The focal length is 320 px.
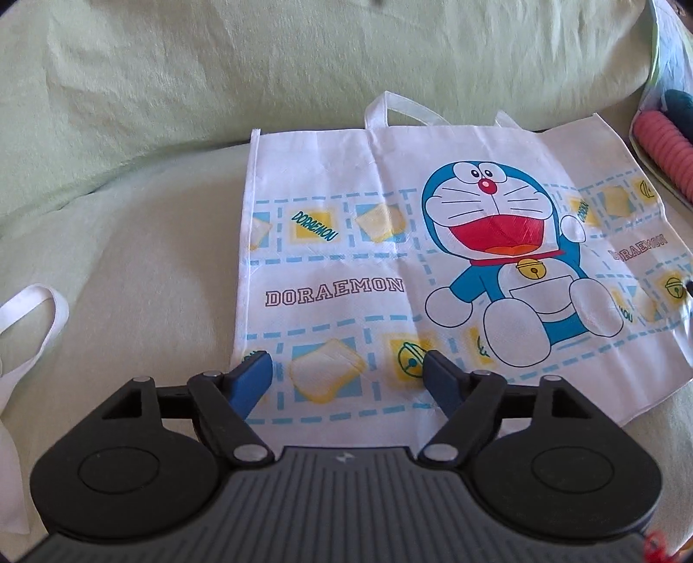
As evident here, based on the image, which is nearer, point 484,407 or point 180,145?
point 484,407

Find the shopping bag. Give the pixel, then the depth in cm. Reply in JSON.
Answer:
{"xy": [390, 277], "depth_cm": 19.5}

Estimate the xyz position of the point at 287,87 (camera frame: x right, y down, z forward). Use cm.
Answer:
(-7.5, -24.8, 34.8)

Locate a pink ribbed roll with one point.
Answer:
[667, 147]

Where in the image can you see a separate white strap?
(57, 315)

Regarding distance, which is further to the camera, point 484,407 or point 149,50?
point 149,50

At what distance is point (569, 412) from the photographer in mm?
73

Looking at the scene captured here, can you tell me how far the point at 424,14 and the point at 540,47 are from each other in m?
0.168

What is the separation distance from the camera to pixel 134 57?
273 mm

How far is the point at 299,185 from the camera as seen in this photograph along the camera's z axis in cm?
24.2

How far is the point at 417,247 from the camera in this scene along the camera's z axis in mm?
210

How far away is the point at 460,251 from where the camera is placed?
0.206 meters

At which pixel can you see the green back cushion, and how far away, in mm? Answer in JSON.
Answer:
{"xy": [260, 65], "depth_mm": 321}

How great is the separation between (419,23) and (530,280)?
1.110 feet

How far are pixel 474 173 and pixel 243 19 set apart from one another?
1.040 feet

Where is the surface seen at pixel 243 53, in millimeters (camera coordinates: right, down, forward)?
(-126, -282, 306)

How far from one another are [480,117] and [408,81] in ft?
0.404

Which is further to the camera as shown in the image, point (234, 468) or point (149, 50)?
point (149, 50)

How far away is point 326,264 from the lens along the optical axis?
19.9 centimetres

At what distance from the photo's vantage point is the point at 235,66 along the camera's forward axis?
0.318 metres

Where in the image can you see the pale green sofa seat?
(130, 269)

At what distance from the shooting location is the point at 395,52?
1.061ft
